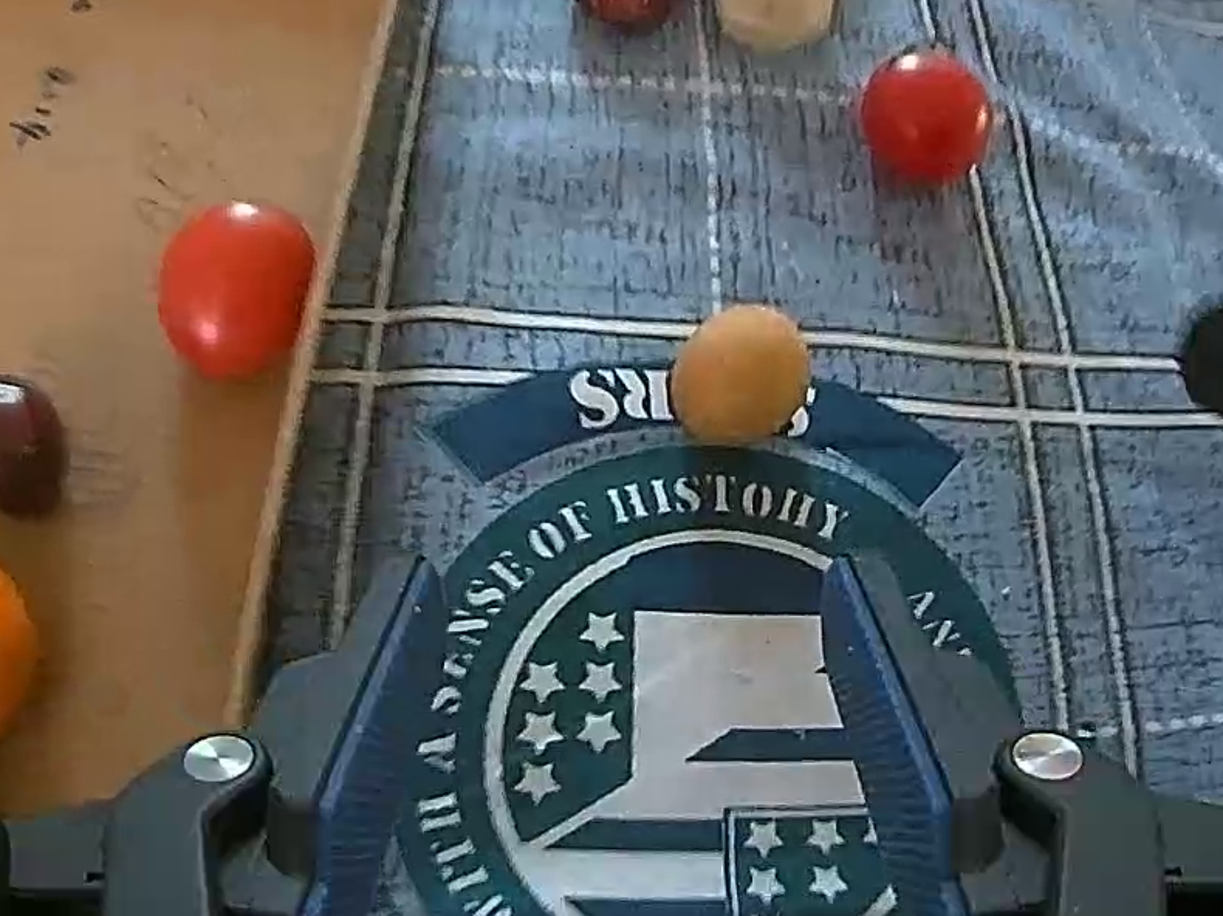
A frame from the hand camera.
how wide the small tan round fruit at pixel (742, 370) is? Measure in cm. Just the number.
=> 2.7
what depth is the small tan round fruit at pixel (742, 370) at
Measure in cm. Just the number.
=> 17.7
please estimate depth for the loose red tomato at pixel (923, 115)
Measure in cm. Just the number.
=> 21.1
